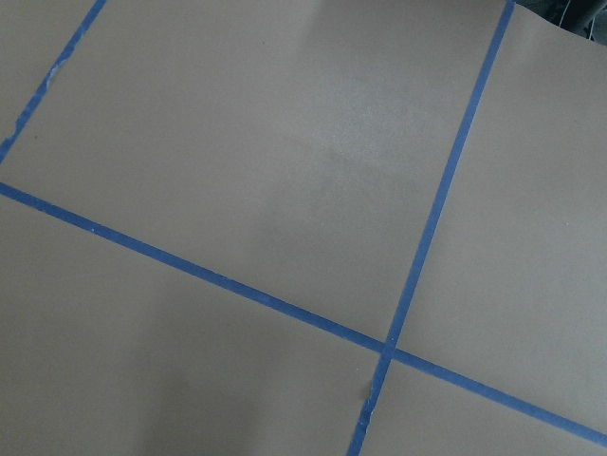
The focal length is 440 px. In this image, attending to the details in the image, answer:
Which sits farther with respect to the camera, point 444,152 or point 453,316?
point 444,152

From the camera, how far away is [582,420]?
39.2 cm

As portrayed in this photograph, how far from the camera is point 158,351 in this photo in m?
0.379

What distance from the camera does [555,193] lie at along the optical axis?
0.441 m

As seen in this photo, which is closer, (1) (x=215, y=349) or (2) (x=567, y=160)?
(1) (x=215, y=349)

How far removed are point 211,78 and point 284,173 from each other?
0.124 meters

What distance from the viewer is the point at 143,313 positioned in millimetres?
386

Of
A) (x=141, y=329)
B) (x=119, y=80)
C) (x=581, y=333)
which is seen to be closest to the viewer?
(x=141, y=329)

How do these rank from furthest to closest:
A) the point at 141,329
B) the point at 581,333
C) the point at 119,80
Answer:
1. the point at 119,80
2. the point at 581,333
3. the point at 141,329

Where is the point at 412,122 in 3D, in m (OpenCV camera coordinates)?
(0.110, -0.107, 0.449)

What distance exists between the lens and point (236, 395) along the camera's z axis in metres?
0.376

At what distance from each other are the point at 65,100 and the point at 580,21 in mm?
607

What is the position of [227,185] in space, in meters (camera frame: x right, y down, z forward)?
(-0.074, -0.039, 0.419)

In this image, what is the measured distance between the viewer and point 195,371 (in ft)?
1.239

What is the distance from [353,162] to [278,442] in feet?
0.860

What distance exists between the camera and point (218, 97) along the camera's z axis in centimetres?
44.0

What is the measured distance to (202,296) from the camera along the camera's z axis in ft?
1.289

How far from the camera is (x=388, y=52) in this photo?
0.466 m

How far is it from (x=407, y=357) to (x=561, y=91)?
329mm

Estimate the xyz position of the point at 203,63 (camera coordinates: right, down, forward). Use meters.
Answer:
(-0.103, -0.167, 0.448)

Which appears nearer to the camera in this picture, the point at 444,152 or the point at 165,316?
the point at 165,316

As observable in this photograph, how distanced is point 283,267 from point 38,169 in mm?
247

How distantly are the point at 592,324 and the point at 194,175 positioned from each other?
402 millimetres
